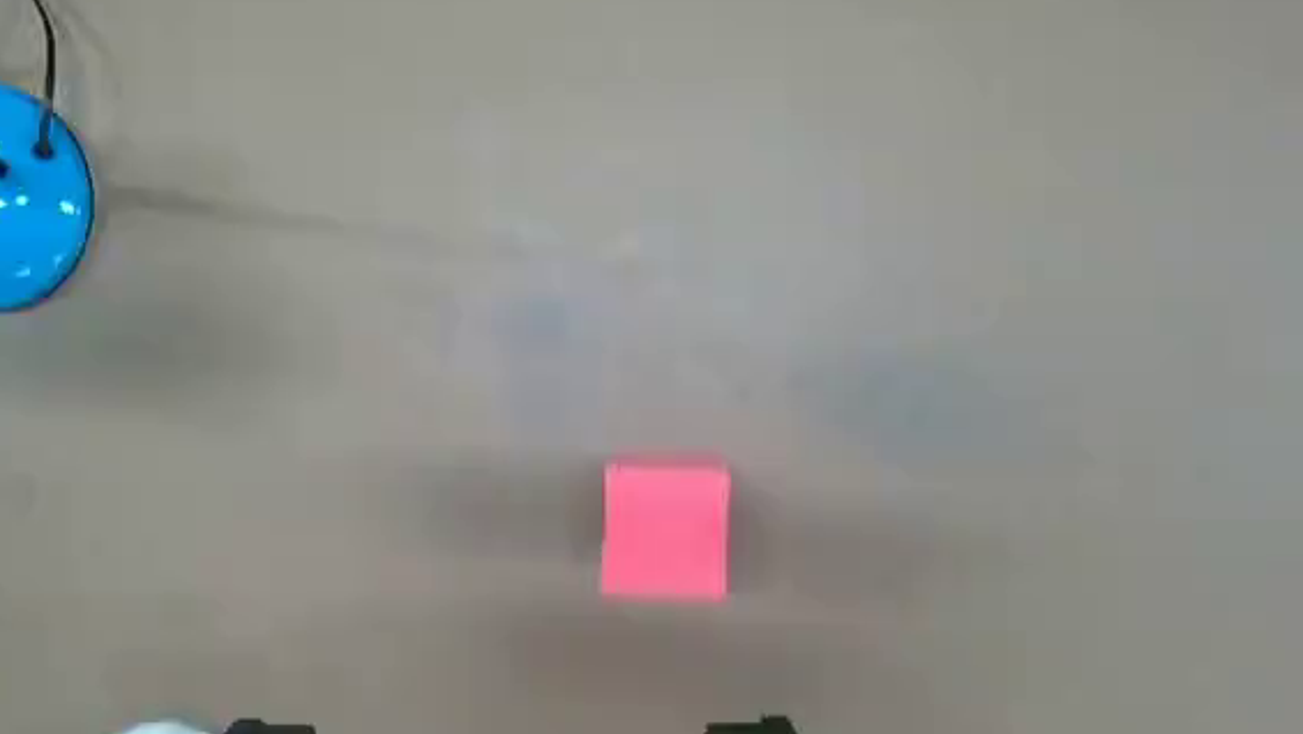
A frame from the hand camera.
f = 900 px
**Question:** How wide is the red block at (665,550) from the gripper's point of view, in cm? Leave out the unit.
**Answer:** 5.7

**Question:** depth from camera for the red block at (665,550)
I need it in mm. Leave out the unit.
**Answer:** 422

